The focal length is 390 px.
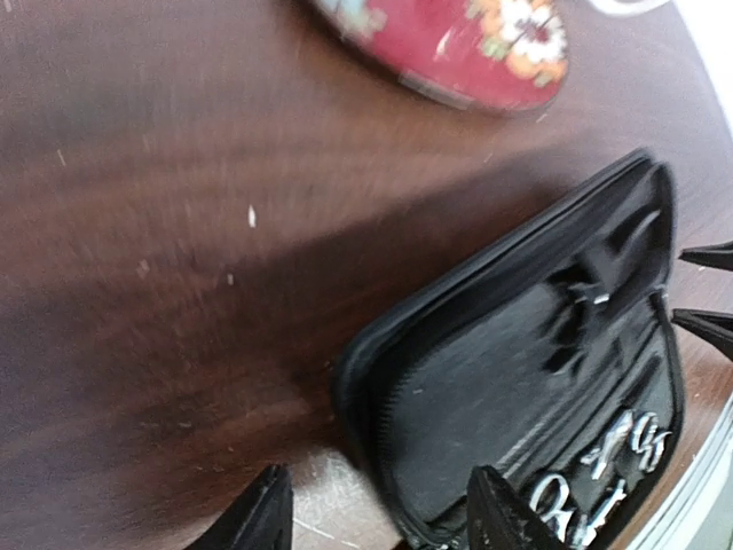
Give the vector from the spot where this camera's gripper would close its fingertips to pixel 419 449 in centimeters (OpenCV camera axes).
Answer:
(1.3, 0.0, 2.4)

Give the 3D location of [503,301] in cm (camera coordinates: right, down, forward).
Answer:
(3.7, 0.5, 10.9)

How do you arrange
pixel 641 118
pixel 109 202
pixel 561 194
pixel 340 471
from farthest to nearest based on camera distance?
pixel 641 118 → pixel 561 194 → pixel 340 471 → pixel 109 202

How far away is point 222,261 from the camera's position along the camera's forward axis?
0.116 m

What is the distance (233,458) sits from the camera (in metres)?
0.113

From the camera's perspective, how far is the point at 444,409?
11.9 cm

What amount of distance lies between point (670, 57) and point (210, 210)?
1.695 ft

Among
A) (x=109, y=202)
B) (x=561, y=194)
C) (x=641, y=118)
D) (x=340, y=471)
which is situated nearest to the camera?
(x=109, y=202)

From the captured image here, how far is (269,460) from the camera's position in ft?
0.386

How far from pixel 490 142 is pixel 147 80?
0.147 m

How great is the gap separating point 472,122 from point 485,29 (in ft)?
0.191

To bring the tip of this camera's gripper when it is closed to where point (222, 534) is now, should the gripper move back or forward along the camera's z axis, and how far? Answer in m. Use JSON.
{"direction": "back", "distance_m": 0.035}

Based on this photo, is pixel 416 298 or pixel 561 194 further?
pixel 561 194

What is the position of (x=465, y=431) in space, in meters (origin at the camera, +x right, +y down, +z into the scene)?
(0.032, 0.051, 0.128)

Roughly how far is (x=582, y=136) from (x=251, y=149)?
0.623ft

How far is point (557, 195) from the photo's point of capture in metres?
0.183

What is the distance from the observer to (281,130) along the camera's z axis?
126 mm

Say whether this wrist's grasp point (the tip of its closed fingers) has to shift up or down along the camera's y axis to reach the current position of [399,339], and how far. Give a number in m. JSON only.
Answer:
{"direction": "up", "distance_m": 0.039}

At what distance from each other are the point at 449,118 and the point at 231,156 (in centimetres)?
9.4

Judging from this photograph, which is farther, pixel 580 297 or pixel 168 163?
pixel 580 297

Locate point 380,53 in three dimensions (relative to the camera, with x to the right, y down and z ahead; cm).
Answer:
(0.2, -8.6, 12.5)

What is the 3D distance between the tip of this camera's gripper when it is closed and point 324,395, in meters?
0.042

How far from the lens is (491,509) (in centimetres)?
7.0

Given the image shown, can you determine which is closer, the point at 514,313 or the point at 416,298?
the point at 416,298

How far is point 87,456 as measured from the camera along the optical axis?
92mm

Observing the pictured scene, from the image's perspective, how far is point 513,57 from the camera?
168 mm

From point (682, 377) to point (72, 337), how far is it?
344mm
